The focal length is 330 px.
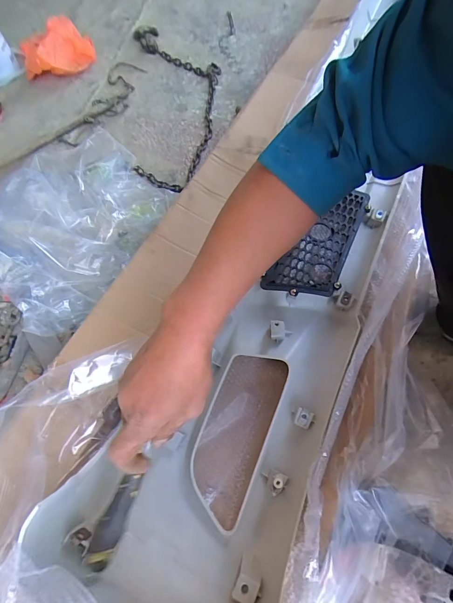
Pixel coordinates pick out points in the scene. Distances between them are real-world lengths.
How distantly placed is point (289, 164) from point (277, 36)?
3.234ft

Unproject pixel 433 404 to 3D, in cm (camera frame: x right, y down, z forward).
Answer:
(36.7, 18.2, 58.1)

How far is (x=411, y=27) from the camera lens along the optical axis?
9.22 inches

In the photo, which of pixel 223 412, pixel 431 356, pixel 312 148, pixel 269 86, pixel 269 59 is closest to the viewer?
pixel 312 148

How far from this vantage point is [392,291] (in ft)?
1.694

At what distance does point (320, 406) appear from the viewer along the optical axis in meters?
0.532

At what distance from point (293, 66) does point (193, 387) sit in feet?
2.708

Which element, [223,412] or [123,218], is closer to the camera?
[223,412]

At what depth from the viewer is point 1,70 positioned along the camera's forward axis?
1.016 meters

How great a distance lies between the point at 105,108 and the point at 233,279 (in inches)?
32.73

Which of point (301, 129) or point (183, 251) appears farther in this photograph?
point (183, 251)

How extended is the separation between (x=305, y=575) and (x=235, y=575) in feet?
0.301

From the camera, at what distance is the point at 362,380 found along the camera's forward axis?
1.655ft

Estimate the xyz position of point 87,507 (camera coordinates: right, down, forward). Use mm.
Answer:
(-166, 246, 390)

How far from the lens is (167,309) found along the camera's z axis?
1.118ft

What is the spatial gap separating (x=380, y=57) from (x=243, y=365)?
1.405 ft

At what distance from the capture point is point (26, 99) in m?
0.946

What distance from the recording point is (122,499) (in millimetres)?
343

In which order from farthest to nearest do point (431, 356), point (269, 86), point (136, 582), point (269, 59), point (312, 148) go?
point (269, 59), point (269, 86), point (431, 356), point (136, 582), point (312, 148)

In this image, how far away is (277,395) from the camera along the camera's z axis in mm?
518

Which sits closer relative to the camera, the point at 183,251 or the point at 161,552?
the point at 161,552

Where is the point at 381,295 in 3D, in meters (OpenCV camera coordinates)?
(0.250, -0.009, 0.528)

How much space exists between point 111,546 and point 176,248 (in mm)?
419
